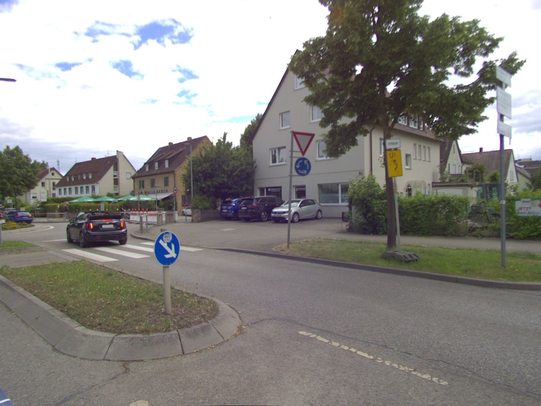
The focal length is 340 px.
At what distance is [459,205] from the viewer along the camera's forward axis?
1253 centimetres

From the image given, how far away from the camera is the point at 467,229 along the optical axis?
1280 centimetres

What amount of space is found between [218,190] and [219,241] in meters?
14.1

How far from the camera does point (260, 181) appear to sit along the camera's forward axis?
29034mm

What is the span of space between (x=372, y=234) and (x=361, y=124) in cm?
475

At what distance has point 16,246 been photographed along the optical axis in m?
11.1

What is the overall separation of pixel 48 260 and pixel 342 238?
952 centimetres

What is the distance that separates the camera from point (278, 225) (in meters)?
19.2

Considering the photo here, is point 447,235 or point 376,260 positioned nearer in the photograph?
point 376,260

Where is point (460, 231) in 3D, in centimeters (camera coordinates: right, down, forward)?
(684, 100, 1281)

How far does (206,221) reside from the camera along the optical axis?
24102mm

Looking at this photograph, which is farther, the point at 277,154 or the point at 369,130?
the point at 277,154

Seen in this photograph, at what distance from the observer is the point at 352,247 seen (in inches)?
391

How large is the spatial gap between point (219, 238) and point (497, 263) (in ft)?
31.6

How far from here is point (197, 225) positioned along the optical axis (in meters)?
20.5

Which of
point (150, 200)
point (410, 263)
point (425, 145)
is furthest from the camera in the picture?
point (150, 200)

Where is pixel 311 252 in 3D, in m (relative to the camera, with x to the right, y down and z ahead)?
(1.12, 1.35, 9.50)

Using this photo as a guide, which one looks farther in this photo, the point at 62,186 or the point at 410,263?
the point at 62,186

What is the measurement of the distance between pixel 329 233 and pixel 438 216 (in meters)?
4.08

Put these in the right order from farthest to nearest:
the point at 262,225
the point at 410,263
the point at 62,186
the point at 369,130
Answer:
the point at 62,186 → the point at 262,225 → the point at 369,130 → the point at 410,263

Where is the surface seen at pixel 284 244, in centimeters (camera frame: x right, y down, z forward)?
(45, 135, 1134)

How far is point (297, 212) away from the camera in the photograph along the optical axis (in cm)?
2133

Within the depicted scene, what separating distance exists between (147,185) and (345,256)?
52.0 meters
